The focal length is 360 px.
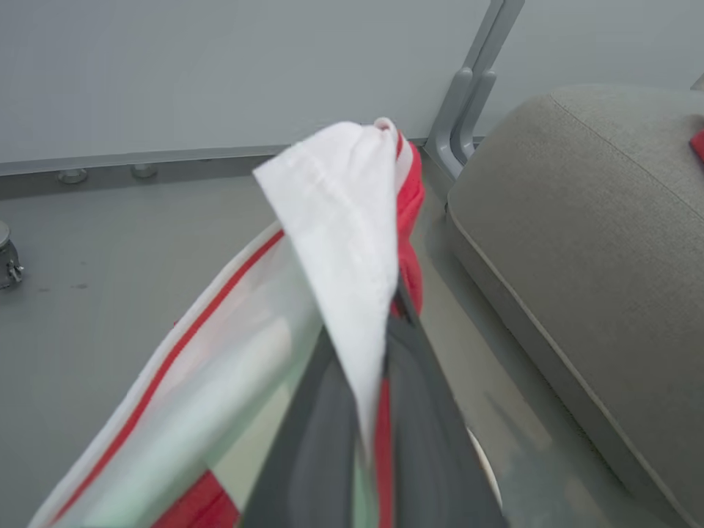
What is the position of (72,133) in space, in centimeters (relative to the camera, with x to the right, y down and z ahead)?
(-37.3, -17.5, 46.9)

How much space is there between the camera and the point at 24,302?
1.443 ft

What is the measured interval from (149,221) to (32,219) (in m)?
0.155

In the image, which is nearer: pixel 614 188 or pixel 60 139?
pixel 614 188

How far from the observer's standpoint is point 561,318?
0.434 m

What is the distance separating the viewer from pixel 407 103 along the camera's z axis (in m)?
0.673

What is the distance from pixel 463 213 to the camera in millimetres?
542

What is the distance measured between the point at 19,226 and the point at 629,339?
2.584 feet

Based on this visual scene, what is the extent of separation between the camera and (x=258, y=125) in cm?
58.0

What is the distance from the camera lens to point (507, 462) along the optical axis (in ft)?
1.524

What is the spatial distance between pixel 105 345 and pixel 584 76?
43.50 inches

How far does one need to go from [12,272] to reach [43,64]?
9.73 inches

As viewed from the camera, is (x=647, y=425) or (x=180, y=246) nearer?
(x=647, y=425)

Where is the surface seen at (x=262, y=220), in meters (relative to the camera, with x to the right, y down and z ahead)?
(-0.153, -0.076, 0.619)

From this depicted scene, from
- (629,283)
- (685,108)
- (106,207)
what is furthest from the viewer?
(106,207)

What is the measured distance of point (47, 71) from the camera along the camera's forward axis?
402mm

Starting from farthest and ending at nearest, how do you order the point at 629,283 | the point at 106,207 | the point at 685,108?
the point at 106,207, the point at 685,108, the point at 629,283

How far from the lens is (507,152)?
463mm

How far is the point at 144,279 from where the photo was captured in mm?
498

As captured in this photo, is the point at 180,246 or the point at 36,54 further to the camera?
the point at 180,246

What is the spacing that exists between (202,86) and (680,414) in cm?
68.9

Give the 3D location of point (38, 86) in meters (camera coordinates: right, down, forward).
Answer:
(-0.373, -0.211, 0.410)

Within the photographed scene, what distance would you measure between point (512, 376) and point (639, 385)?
193 mm
